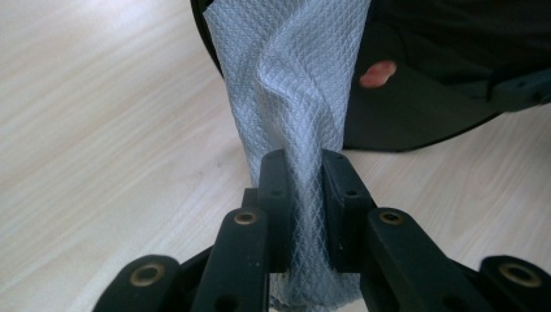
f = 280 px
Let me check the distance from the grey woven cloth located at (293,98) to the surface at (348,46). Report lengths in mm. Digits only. 37
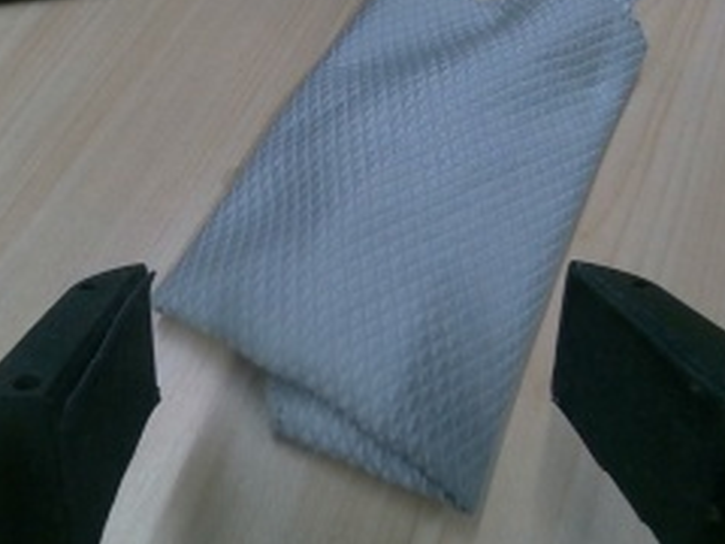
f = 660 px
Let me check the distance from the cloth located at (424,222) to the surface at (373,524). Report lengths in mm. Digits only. 63
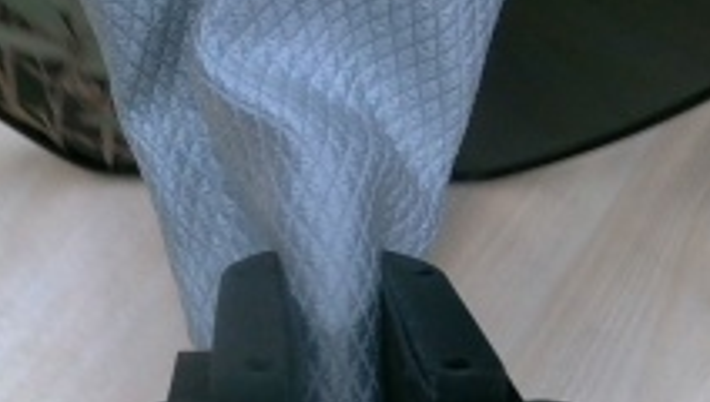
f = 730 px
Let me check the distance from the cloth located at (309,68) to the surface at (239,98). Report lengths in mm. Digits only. 10
